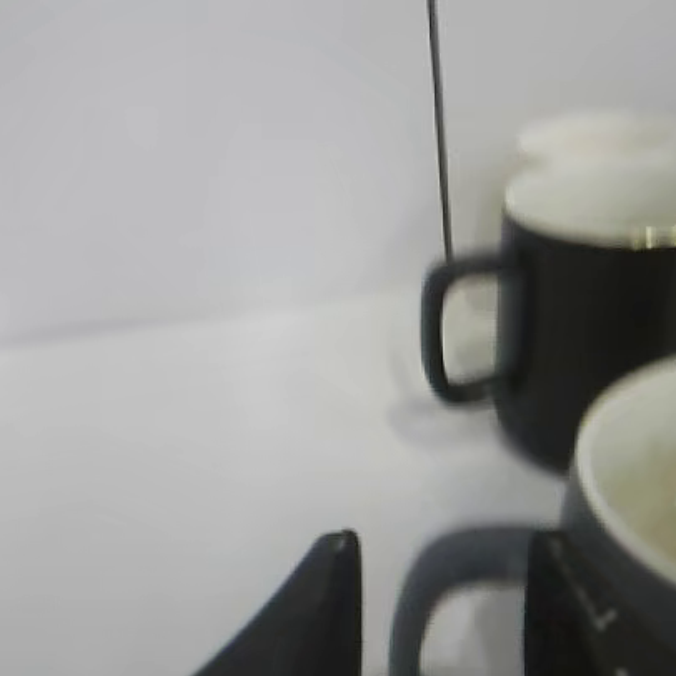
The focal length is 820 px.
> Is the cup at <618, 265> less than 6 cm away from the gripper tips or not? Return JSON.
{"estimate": false}
